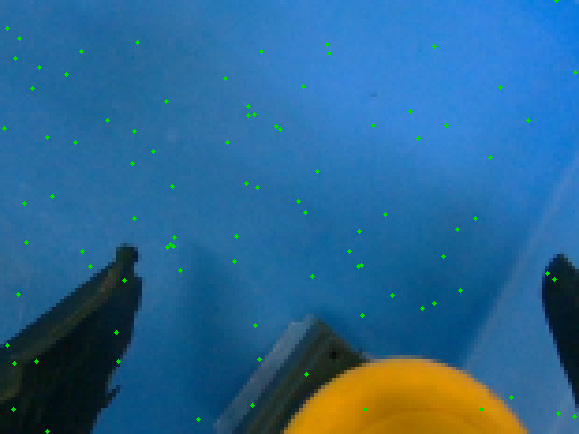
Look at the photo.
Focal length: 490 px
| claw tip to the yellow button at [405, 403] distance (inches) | 1.3 |
